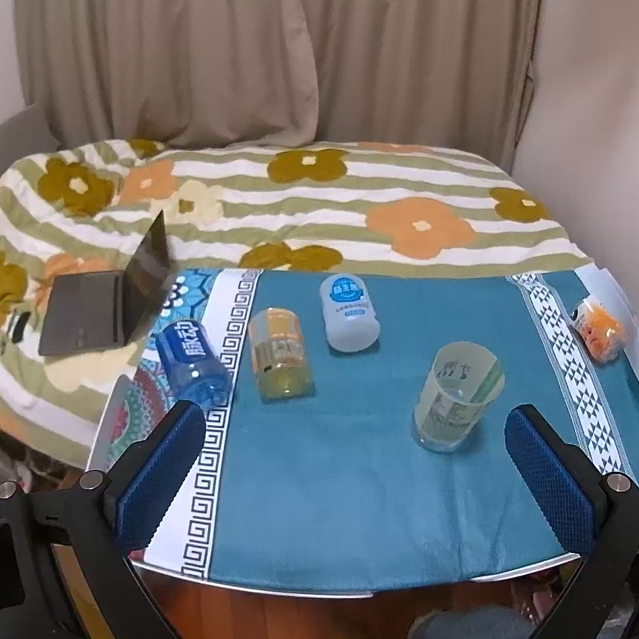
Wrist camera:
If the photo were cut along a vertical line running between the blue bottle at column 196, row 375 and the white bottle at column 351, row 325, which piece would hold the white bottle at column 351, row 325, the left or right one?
right
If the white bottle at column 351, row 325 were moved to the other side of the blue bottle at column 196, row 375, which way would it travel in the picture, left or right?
left
